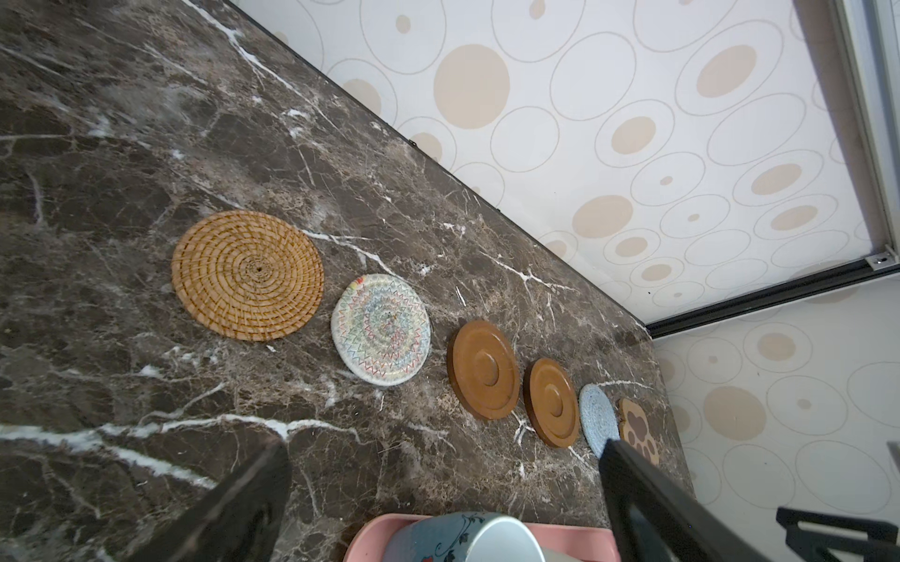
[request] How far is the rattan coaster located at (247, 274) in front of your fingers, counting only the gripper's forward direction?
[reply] I'd say 7 in.
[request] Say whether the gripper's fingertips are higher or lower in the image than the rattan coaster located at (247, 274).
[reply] The gripper's fingertips are lower in the image.
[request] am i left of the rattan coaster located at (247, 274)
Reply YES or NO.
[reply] NO
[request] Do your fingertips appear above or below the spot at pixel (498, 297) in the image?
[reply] In the image, the fingertips are below the spot at pixel (498, 297).
